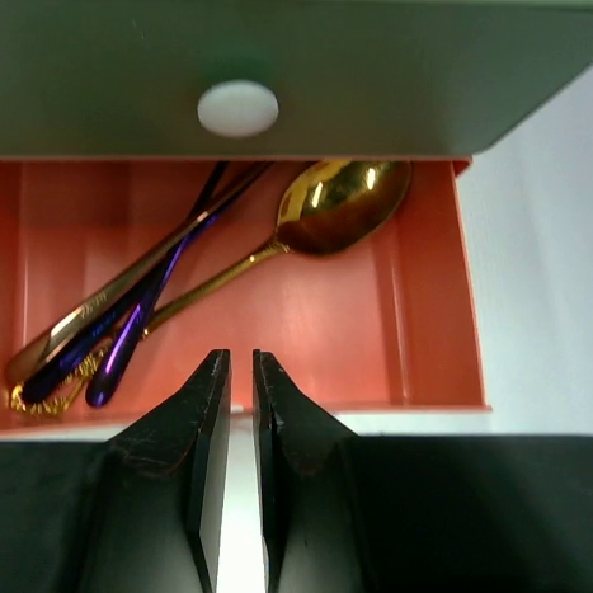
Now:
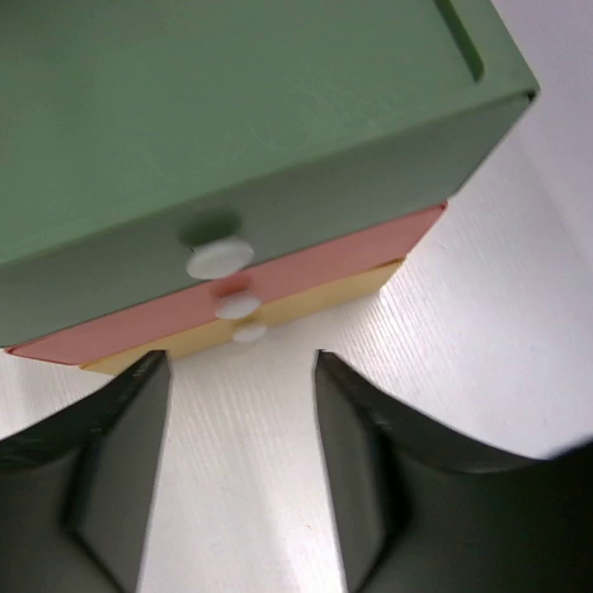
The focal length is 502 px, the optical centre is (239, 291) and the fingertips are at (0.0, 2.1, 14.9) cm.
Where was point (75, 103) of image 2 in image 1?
out of view
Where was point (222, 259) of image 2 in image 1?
[245, 105]
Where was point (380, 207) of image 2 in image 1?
[414, 128]
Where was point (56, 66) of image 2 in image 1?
out of view
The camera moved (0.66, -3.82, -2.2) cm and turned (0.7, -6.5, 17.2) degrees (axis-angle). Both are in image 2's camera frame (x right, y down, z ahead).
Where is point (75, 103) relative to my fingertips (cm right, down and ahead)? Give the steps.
Same point in image 1: out of view, so can't triangulate
Depth by eye ≈ 13.8 cm
Right of the camera = (x - centre x) × depth / focal length = (75 - 239) × 13.8 / 502 = -4.5 cm
Down from the camera = (y - centre y) × depth / focal length = (103 - 291) × 13.8 / 502 = -5.2 cm
Offset = (right, down, depth) - fingertips = (-4.5, -5.2, 13.8) - (0.0, 2.1, 14.9) = (-4.5, -7.3, -1.1) cm
Between the fingers? no
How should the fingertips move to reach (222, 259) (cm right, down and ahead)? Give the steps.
Same point in image 1: (245, 105)
Lens distortion: small
With the camera's turn undone = (245, 105) rotated by (-0.7, 6.5, -17.2) degrees = (247, 110)
Parallax in y = 110 - 259 = -149 px
Pixels from centre = 110 - 291 = -181 px
Depth = (focal length × move down - pixels from centre × move ahead) / parallax = (502 × (-3.82) - (-181) × (-2.2)) / (-149) = (-1917.64 - 398.2) / (-149) = -2315.84 / (-149) = 15.5 cm
Right of the camera = (x - centre x) × depth / focal length = (222 - 239) × 15.5 / 502 = -0.5 cm
Down from the camera = (y - centre y) × depth / focal length = (259 - 291) × 15.5 / 502 = -1.0 cm
Offset = (right, down, depth) - fingertips = (-0.5, -1.0, 15.5) - (0.0, 2.1, 14.9) = (-0.5, -3.1, 0.6) cm
Between the fingers? no
